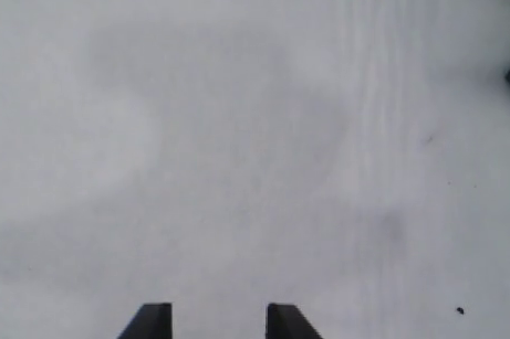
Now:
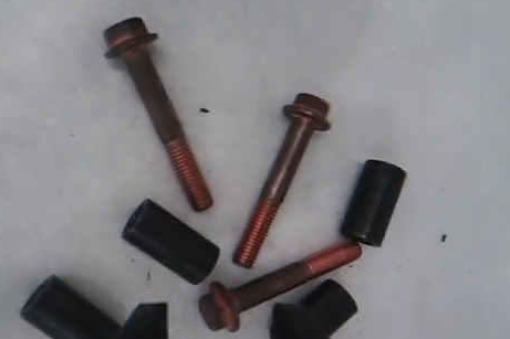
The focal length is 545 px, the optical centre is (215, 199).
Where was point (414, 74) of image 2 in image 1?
out of view
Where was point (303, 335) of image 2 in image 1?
on the gripper
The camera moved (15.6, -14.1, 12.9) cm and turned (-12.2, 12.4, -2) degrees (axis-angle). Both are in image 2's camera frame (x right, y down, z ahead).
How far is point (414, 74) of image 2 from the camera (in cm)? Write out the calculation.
Same point in image 1: out of view, so can't triangulate
Depth by eye: about 23.3 cm
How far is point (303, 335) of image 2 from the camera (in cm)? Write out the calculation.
Same point in image 1: it moves with the camera, so can't triangulate
Depth by eye: about 9.9 cm
